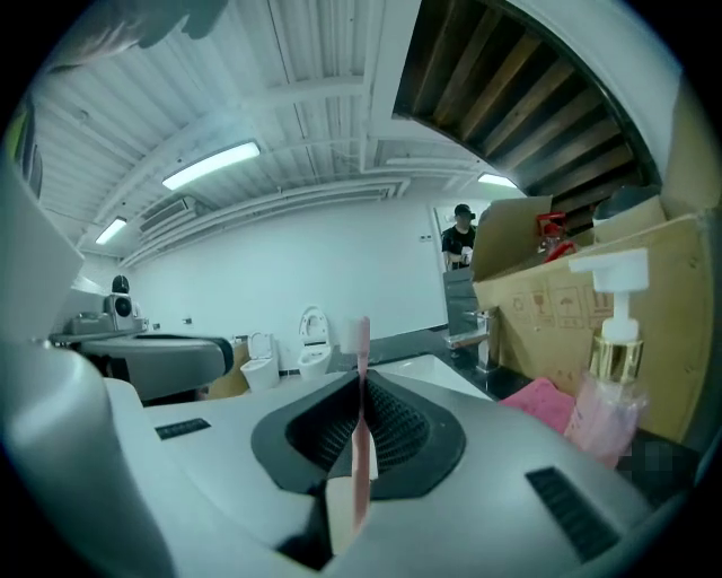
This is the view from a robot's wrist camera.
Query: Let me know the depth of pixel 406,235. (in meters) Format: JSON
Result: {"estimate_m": 2.531}
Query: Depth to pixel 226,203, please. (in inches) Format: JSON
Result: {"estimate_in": 86.2}
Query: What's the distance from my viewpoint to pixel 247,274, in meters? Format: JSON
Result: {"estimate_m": 2.327}
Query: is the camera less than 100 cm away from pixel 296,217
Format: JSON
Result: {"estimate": false}
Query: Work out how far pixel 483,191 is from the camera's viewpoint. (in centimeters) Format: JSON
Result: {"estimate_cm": 267.7}
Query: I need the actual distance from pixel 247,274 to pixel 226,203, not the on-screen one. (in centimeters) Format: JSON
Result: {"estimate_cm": 127.6}
